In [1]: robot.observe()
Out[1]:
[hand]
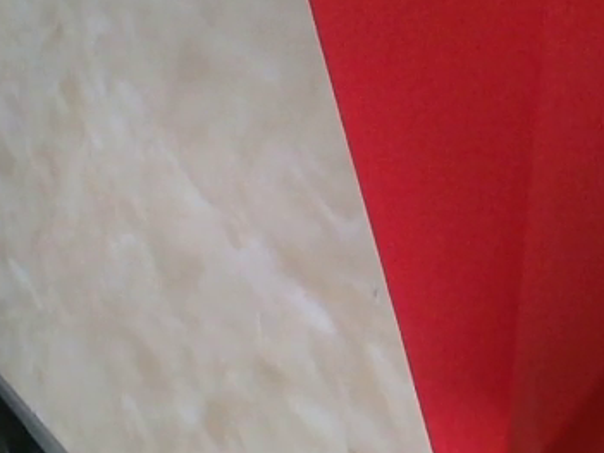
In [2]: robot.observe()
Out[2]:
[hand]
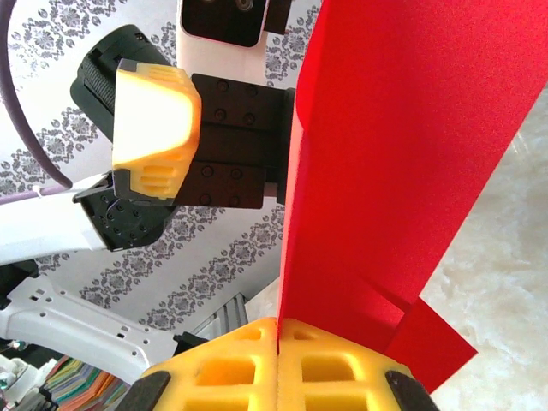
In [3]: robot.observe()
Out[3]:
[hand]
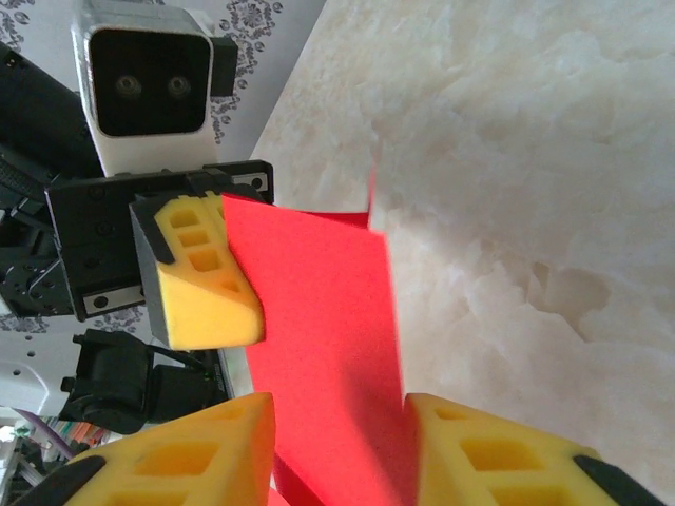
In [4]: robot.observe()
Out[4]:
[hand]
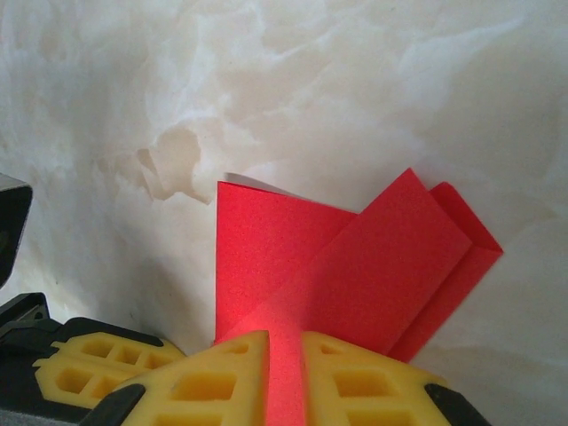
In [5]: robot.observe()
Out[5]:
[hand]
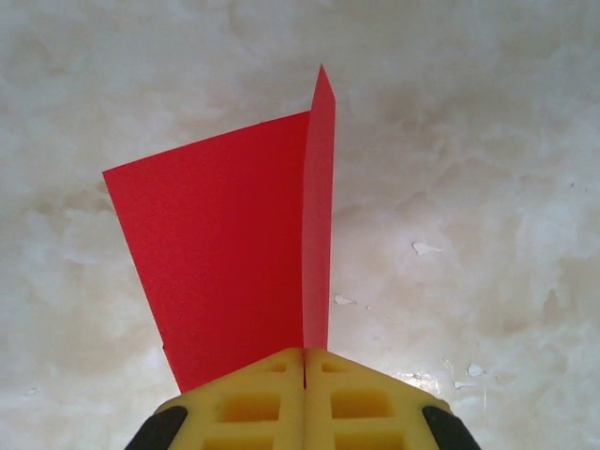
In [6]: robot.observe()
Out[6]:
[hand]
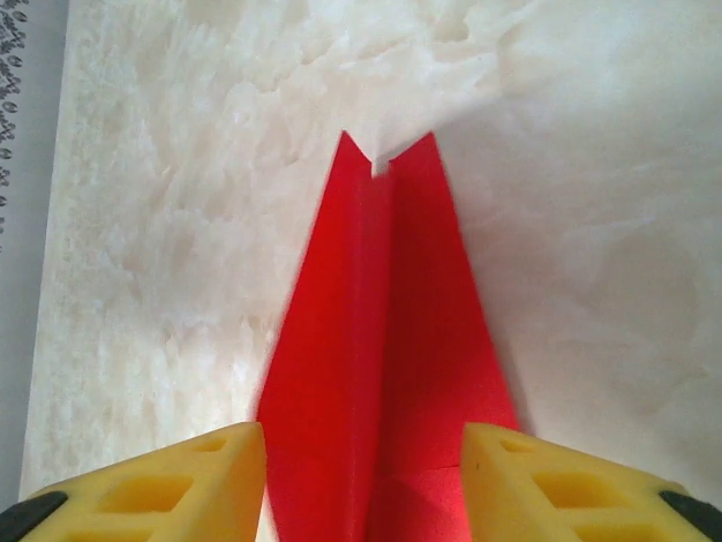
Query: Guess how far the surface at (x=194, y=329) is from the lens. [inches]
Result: The depth of the surface at (x=194, y=329) is 9.9 inches.
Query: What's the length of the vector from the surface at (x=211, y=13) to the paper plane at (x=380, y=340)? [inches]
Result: A straight line from the surface at (x=211, y=13) to the paper plane at (x=380, y=340) would be 9.4 inches long.
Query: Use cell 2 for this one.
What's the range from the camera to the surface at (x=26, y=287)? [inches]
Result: By my estimate, the surface at (x=26, y=287) is 14.8 inches from the camera.
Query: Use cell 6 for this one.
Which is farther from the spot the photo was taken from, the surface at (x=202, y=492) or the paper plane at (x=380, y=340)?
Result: Of the surface at (x=202, y=492) and the paper plane at (x=380, y=340), the one with the larger depth is the paper plane at (x=380, y=340).
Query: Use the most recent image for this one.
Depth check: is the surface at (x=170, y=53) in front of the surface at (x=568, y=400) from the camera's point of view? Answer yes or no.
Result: no
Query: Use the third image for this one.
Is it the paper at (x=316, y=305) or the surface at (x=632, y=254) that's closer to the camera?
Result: Between the surface at (x=632, y=254) and the paper at (x=316, y=305), the nearer to the camera turns out to be the paper at (x=316, y=305).
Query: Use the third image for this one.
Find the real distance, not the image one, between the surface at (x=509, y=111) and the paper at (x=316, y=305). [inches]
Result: The distance of the surface at (x=509, y=111) from the paper at (x=316, y=305) is about 8.2 inches.
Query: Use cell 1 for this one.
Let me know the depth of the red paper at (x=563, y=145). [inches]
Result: Relative to the camera, the red paper at (x=563, y=145) sits at a depth of 4.1 inches.
